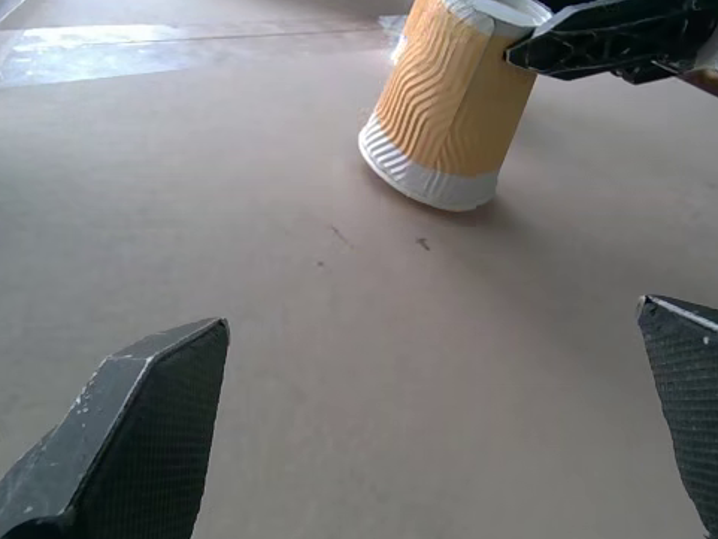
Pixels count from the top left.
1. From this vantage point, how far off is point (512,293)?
The camera is 9.7 in from point (512,293).
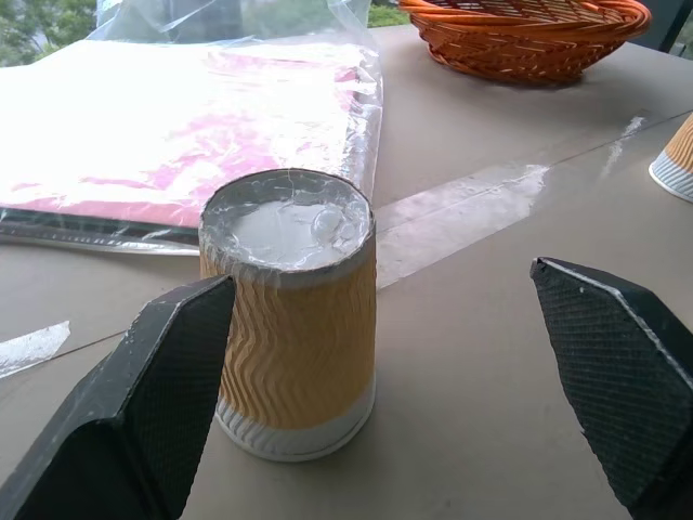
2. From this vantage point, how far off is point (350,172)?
The camera is 10.4 in from point (350,172).
